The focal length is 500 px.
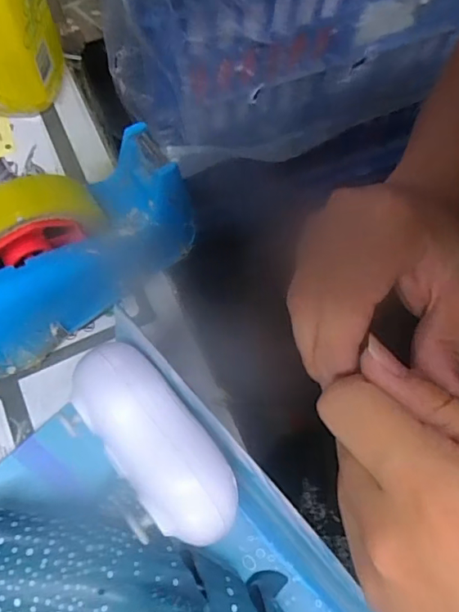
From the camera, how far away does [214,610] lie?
0.244m

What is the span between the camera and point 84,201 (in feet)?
0.976

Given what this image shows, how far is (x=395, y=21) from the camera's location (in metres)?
0.540

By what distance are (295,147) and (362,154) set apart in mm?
213

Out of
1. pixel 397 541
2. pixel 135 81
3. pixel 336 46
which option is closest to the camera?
pixel 397 541

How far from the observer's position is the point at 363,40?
1.784 ft

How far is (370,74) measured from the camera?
0.605 metres

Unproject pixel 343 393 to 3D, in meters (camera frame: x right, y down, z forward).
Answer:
(0.038, 0.029, 0.174)

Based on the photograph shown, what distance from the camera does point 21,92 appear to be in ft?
1.290

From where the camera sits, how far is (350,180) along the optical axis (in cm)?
82.5

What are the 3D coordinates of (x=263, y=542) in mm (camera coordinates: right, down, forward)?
(19, 137, 299)

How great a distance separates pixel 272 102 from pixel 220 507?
1.550 ft

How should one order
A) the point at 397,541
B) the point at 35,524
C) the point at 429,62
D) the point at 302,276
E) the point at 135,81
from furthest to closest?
the point at 429,62, the point at 135,81, the point at 35,524, the point at 302,276, the point at 397,541

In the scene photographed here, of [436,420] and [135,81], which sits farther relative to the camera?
[135,81]

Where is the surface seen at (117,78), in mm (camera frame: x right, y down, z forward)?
(-107, -216, 458)

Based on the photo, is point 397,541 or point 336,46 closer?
point 397,541

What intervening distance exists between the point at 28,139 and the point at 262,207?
45.8 centimetres

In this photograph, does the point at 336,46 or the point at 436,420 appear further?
the point at 336,46

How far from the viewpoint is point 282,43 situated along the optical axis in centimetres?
48.5

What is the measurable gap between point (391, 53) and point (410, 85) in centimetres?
9.0

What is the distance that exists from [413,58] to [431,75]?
6.3cm

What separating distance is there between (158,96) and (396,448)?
16.81 inches

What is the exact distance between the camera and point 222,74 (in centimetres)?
49.5
